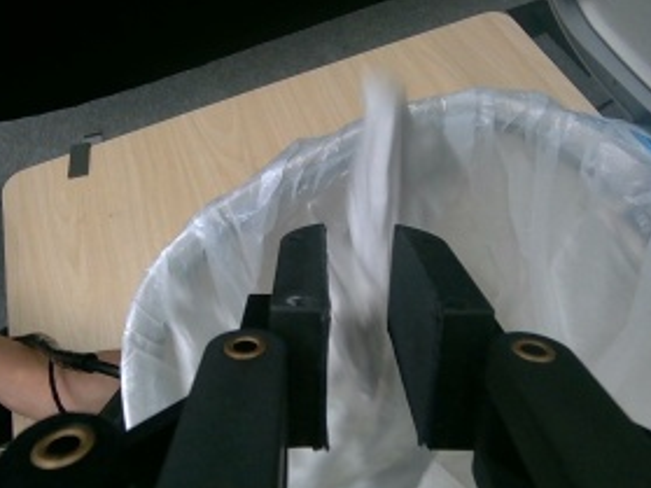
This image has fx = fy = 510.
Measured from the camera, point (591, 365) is 23.1 cm away.
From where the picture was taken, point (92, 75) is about 120.1 cm away.
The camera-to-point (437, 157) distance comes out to 22.5 cm.
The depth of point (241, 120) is 54.0 cm.
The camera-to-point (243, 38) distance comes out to 128.1 cm.
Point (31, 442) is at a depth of 5.5 cm.
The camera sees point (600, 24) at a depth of 18.1 cm.
